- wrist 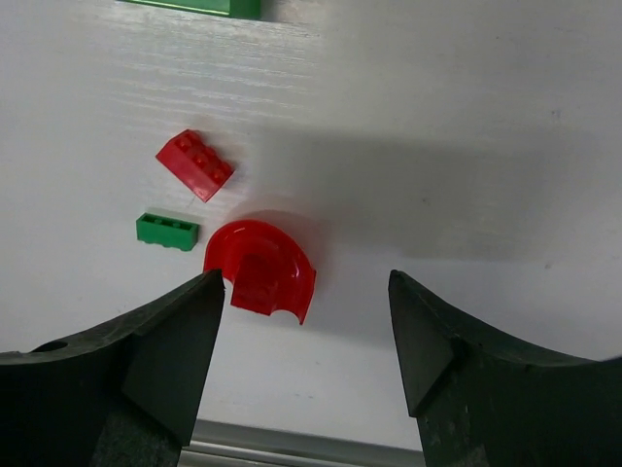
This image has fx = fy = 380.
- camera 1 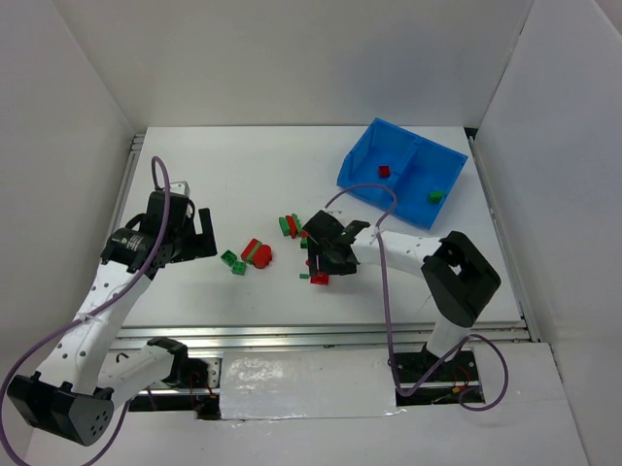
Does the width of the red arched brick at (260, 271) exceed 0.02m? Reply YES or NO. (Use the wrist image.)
YES.

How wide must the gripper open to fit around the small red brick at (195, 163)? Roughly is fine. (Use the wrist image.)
Close to 0.02m.

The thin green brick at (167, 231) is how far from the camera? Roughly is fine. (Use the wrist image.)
Roughly 0.16m.

